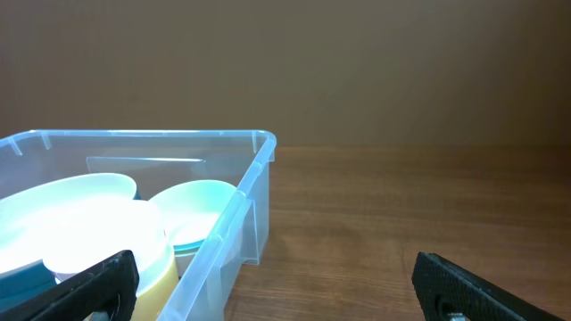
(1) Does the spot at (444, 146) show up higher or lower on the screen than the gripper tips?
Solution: higher
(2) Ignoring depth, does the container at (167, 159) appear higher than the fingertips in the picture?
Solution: yes
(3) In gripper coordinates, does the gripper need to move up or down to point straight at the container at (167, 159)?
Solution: down
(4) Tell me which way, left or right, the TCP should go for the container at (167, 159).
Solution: left
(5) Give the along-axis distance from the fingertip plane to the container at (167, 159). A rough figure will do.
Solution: 28 cm
